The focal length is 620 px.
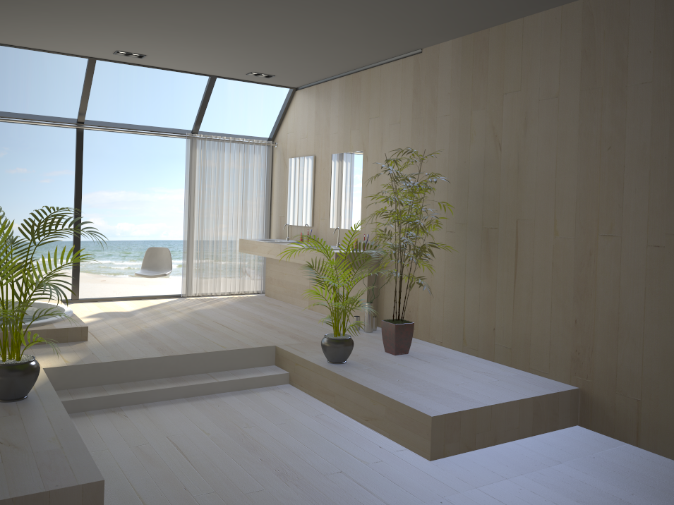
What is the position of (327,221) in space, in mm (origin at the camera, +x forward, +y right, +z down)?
(7345, -108, -371)

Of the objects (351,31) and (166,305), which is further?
(166,305)

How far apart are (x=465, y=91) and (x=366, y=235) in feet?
6.42

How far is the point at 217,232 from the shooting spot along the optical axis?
813cm

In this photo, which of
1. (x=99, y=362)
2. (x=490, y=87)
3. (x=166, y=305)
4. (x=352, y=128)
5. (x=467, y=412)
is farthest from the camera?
(x=166, y=305)

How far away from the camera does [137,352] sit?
5081mm

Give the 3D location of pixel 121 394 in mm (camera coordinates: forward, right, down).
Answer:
(4546, -1543, 1013)

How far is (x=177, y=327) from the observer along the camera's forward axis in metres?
6.14

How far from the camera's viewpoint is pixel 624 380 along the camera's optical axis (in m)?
4.15

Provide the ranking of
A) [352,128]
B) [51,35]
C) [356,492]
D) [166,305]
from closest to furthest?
[356,492] → [51,35] → [352,128] → [166,305]

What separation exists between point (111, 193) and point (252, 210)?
10268mm

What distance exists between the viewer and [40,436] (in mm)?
3225

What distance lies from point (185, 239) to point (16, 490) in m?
5.46

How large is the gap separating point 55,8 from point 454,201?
370 centimetres

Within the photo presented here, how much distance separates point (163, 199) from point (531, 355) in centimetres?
1461

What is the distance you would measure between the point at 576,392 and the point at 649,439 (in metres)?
0.55

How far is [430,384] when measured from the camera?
442 centimetres

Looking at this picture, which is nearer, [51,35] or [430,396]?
[430,396]

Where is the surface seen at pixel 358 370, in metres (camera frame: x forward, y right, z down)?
(4.73, 0.16, 0.88)

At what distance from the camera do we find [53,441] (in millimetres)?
3176

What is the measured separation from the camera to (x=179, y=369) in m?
5.04

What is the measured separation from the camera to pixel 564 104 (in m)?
4.48
